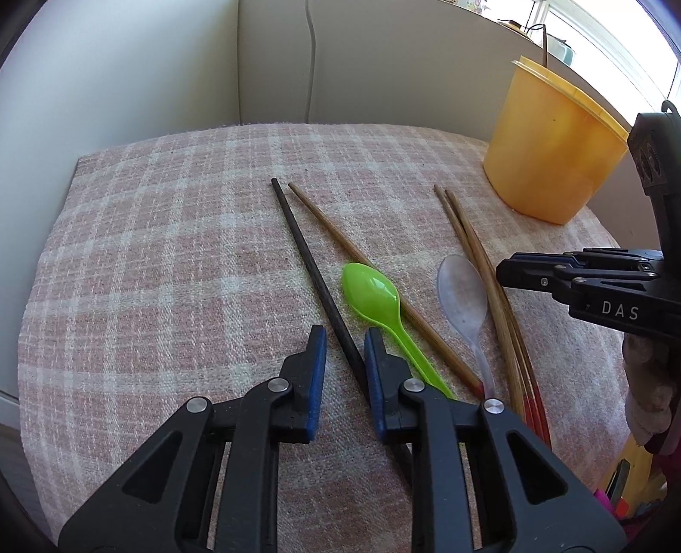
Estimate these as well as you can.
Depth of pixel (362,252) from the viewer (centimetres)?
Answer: 15.9 centimetres.
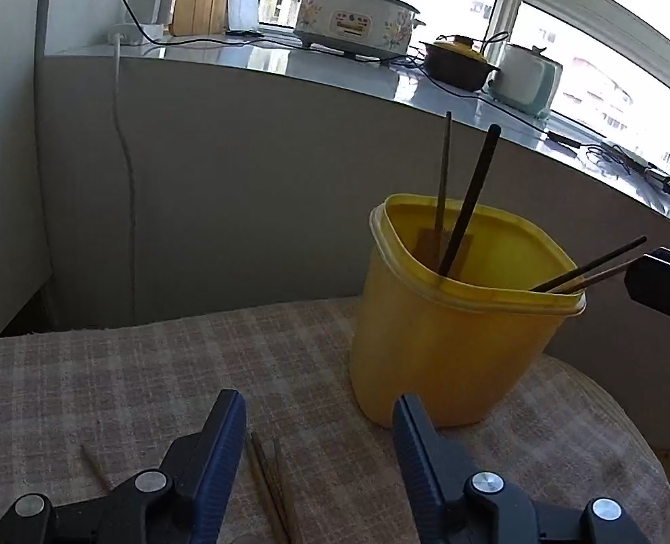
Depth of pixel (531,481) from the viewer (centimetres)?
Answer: 26.7 centimetres.
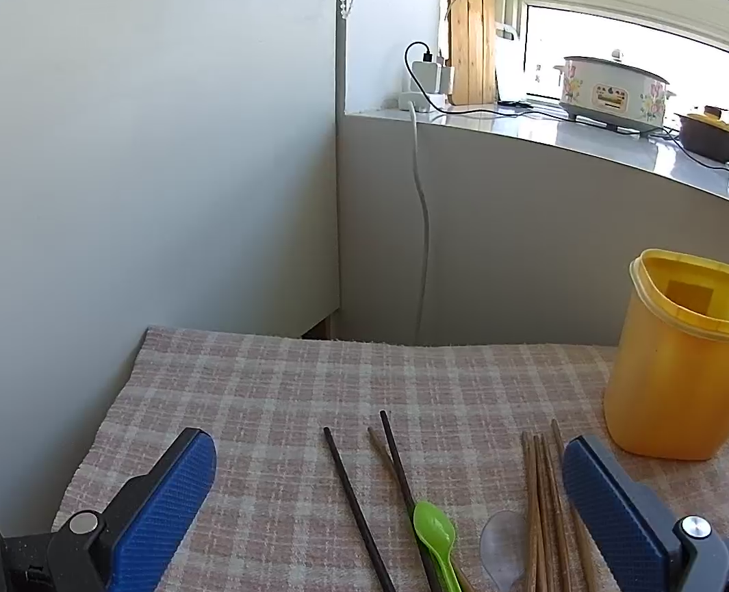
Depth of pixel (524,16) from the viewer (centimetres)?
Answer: 94.5 centimetres.
